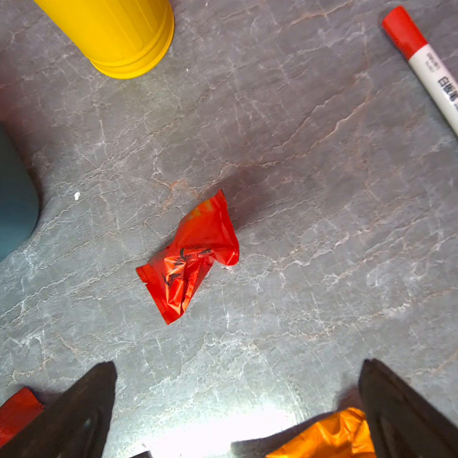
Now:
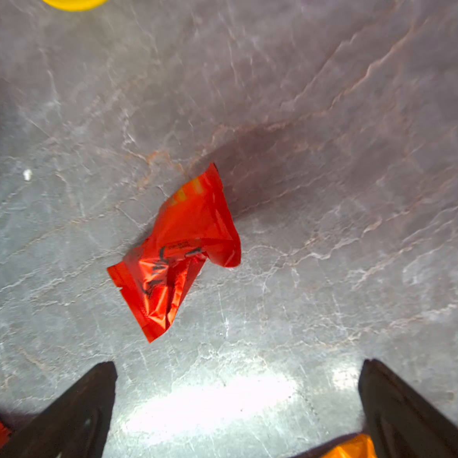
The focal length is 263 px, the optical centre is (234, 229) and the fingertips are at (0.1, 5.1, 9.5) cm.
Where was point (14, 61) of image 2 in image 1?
[75, 112]
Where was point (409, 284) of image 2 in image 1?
[372, 287]
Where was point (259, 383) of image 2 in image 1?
[252, 367]
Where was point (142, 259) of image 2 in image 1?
[166, 257]
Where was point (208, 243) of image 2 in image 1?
[216, 247]
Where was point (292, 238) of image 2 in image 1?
[280, 249]
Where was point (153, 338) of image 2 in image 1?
[171, 322]
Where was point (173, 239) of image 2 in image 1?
[190, 243]
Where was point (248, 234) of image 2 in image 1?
[246, 245]
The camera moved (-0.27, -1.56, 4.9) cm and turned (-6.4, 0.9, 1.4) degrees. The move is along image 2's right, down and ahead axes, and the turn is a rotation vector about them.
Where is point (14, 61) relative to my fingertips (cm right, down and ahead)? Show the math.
In image 1: (75, 112)
Lens distortion: small
Corrected for the turn = (75, 112) rotated by (6.4, -0.9, -1.4) degrees = (56, 78)
Shift in x = 56 − 14 = 42 px
Pixels from centre = 56 − 234 = -178 px
Depth = (focal length × move right − pixels from centre × move ahead) ÷ shift = (263 × (-0.27) − (-178) × 4.9) ÷ 42 = (-71.01 − (-872.2)) ÷ 42 = 801.19 ÷ 42 = 19.1 cm
Right of the camera ≈ -16.0 cm
Down from the camera ≈ -11.4 cm
From the fingertips = (right, down, depth) − fingertips = (-16.0, -11.4, 19.1) − (0.1, 5.1, 9.5) = (-16.1, -16.5, 9.6) cm
Between the fingers? no
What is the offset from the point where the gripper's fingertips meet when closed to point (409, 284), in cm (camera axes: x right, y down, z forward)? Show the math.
In image 1: (372, 287)
Lens distortion: small
Corrected for the turn = (372, 287) rotated by (6.4, -0.9, -1.4) degrees = (365, 253)
Shift in x = 365 − 409 = -44 px
Pixels from centre = 365 − 234 = 131 px
Depth = (focal length × move right − pixels from centre × move ahead) ÷ shift = (263 × (-0.27) − 131 × 4.9) ÷ (-44) = (-71.01 − 641.9) ÷ (-44) = -712.91 ÷ (-44) = 16.2 cm
Right of the camera ≈ 10.9 cm
Down from the camera ≈ 3.2 cm
From the fingertips = (right, down, depth) − fingertips = (10.9, 3.2, 16.2) − (0.1, 5.1, 9.5) = (10.8, -1.9, 6.7) cm
Between the fingers? no
